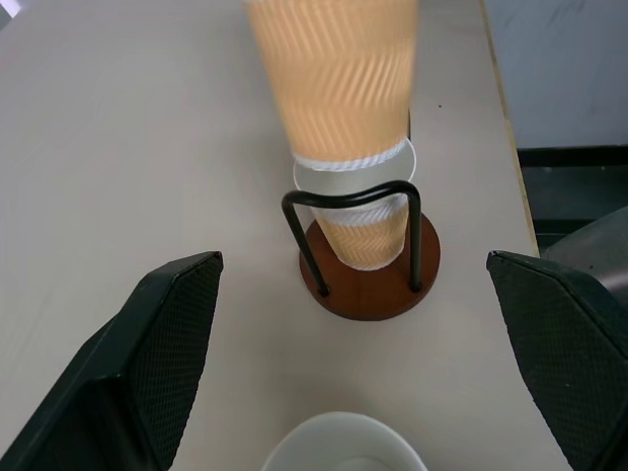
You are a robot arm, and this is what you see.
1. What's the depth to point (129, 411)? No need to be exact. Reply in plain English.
About 6 cm from the camera.
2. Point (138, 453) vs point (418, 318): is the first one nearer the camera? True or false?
true
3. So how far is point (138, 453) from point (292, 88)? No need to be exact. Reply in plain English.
It comes to 13 cm.
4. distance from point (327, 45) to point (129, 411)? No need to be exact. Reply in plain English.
About 13 cm.
